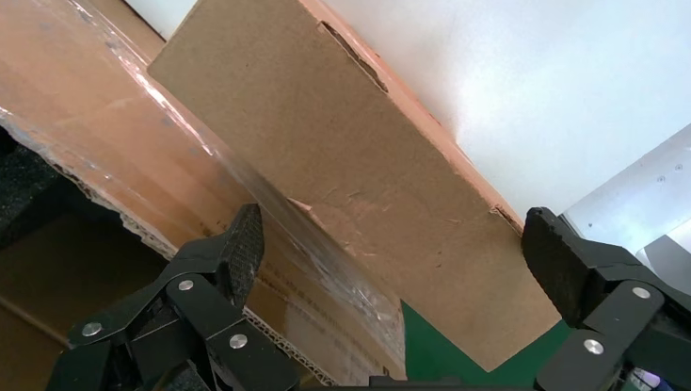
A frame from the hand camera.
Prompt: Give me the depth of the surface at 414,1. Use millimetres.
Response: 290 millimetres

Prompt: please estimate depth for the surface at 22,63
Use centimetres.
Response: 18.4 centimetres

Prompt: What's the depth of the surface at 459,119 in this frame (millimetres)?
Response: 335 millimetres

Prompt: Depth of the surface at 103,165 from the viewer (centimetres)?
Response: 18.3 centimetres

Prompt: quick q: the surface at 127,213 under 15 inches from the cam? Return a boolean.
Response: true

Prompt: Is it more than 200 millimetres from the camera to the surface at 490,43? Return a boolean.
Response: true

